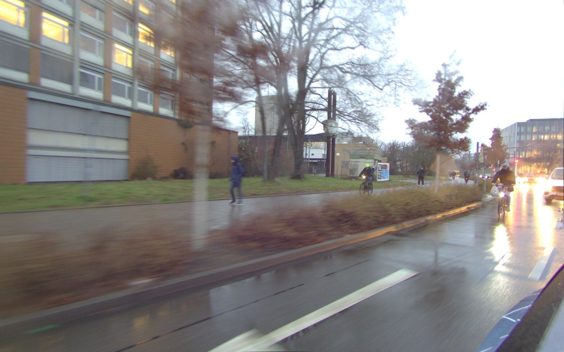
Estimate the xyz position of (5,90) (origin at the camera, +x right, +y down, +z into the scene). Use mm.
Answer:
(-13435, -3904, 14351)

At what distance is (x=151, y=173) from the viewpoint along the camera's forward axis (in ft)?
67.6

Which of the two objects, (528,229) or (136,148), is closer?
(528,229)

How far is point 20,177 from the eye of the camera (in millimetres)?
14970

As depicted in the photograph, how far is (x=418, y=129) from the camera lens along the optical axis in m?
12.9

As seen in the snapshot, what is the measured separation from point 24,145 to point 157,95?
15.3 m

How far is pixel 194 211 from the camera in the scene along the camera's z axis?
8744mm

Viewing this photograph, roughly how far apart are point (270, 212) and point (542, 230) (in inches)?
292

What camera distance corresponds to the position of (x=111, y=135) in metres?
19.4

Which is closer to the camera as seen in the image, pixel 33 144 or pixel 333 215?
pixel 333 215

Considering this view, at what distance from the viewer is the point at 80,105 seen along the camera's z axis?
686 inches

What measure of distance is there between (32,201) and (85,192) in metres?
1.95

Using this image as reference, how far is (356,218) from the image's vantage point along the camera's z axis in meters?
7.18

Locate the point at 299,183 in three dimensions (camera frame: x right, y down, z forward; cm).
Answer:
(144, 70, 2008)

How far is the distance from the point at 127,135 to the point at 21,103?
6084 mm

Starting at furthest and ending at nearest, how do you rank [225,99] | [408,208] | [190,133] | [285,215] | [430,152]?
[430,152] > [190,133] > [408,208] > [285,215] > [225,99]

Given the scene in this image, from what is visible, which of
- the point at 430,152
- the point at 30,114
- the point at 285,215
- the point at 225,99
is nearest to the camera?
the point at 225,99

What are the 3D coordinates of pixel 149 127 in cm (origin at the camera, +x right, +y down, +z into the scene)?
(-958, -321, 2168)

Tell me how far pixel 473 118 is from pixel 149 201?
13460mm

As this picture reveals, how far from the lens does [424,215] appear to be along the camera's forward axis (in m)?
9.40

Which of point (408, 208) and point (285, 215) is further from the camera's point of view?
point (408, 208)

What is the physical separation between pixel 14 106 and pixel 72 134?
118 inches

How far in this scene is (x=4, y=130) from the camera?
14374 millimetres
